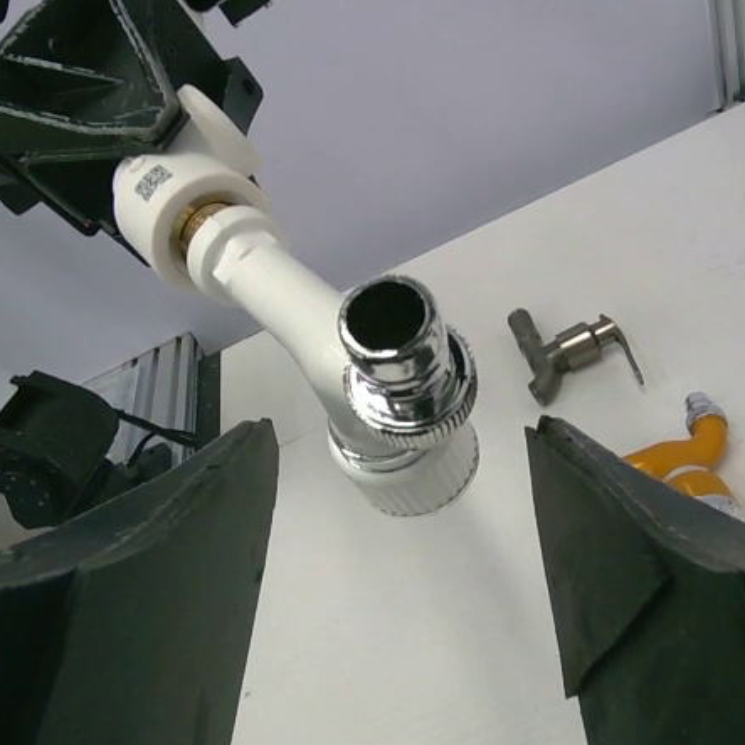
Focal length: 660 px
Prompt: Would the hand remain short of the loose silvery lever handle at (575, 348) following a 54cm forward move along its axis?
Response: No.

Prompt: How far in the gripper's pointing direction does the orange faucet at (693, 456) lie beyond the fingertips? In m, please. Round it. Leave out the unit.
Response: 0.11

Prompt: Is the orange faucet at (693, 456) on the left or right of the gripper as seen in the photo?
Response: right

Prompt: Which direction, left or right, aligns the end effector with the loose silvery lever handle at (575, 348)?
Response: right

